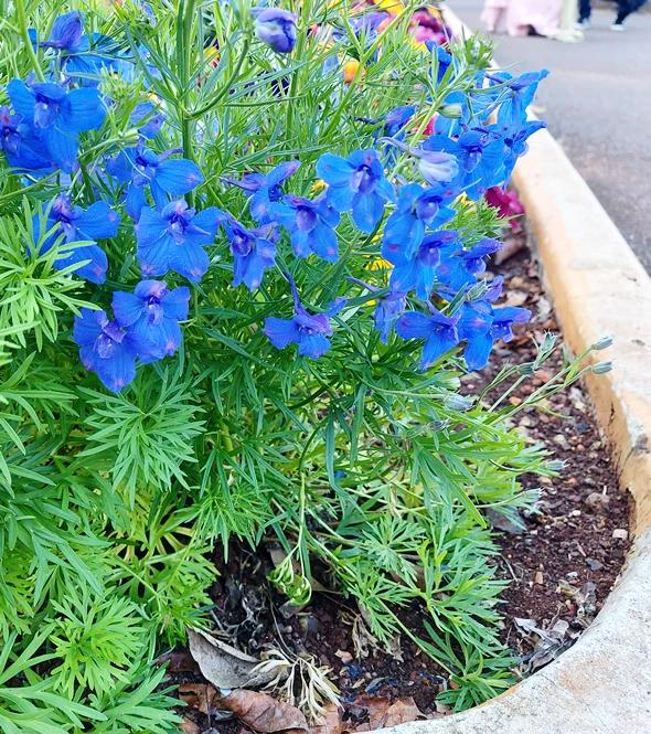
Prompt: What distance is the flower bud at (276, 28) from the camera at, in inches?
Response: about 21.0 inches

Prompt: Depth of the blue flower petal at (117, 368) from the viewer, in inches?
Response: about 23.1 inches

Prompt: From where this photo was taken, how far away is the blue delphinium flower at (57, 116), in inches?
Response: about 21.9 inches

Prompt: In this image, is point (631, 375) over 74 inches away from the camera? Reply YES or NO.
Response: NO

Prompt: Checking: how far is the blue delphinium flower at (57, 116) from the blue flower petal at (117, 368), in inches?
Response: about 4.3 inches

